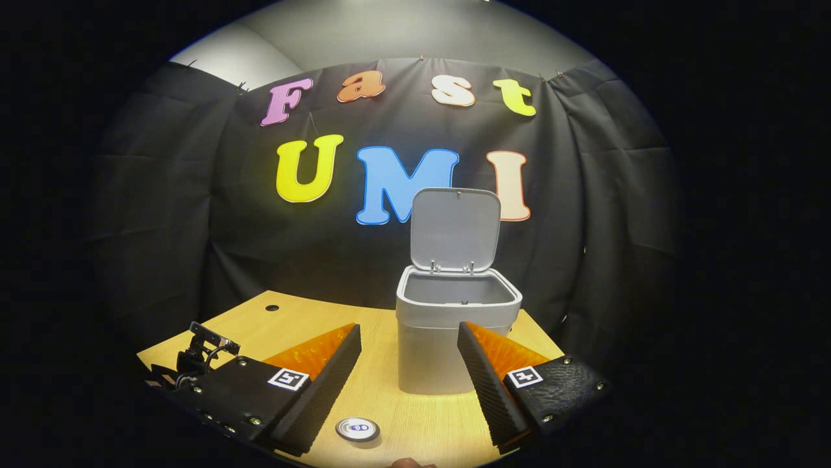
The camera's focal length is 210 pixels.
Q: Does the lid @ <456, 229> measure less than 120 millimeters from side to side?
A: no
